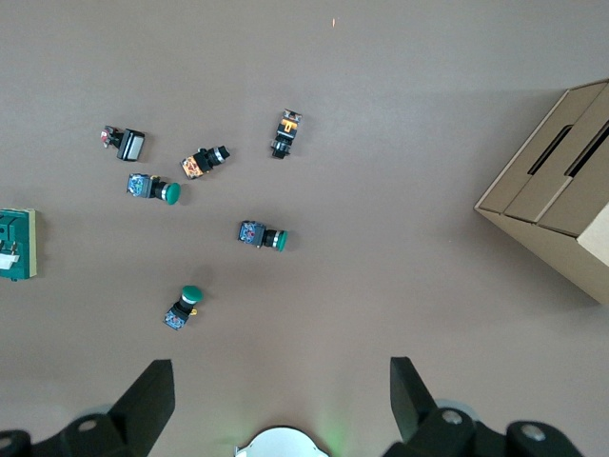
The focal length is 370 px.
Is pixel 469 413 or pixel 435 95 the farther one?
pixel 469 413

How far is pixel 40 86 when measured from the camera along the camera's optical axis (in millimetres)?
602

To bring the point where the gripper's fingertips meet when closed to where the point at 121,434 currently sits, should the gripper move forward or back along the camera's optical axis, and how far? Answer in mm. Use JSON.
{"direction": "back", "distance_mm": 54}

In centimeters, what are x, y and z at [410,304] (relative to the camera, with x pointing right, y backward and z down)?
(18.9, -67.1, 13.5)

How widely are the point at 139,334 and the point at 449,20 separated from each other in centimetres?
76.4

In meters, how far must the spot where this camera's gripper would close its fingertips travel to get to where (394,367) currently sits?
0.050

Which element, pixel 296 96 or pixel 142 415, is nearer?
pixel 142 415

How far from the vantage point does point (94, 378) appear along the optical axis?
0.704 m

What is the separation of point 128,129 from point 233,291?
324 mm

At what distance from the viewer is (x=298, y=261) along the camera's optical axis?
0.657 meters

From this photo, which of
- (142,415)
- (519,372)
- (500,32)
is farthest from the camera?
(519,372)

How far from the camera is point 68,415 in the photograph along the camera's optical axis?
0.720 metres

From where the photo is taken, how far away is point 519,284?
66.3 centimetres

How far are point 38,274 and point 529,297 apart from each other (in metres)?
0.896

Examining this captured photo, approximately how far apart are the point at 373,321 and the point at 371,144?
12.52 inches

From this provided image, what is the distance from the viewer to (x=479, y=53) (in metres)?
0.589

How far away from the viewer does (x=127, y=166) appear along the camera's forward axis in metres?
0.626

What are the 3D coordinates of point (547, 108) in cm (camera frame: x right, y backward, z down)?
(39.9, -60.3, -20.2)

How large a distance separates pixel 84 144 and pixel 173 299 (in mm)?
308

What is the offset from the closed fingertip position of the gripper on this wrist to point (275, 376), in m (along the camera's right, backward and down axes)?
(-0.049, -0.537, 0.220)

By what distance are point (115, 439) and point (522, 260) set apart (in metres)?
0.708

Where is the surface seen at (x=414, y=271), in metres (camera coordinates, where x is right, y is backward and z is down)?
(0.193, -0.659, 0.075)

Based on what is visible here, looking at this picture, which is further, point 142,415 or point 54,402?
point 54,402

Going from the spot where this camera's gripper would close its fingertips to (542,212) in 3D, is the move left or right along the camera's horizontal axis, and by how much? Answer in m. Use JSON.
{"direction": "right", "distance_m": 0.314}

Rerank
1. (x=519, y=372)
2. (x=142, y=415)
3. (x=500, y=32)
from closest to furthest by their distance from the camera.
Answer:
(x=142, y=415), (x=500, y=32), (x=519, y=372)

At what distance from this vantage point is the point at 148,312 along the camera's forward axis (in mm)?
677

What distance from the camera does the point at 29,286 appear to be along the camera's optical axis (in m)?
0.669
